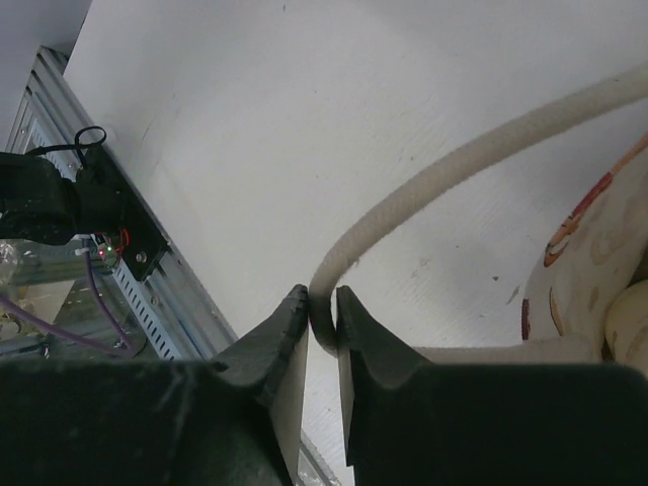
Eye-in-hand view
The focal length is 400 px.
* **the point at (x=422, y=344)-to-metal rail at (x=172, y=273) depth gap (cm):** 14.6
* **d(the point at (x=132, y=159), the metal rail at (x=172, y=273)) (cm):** 15.8
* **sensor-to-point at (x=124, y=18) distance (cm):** 48.8
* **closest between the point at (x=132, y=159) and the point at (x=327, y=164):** point at (x=327, y=164)
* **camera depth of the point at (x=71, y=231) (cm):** 42.8
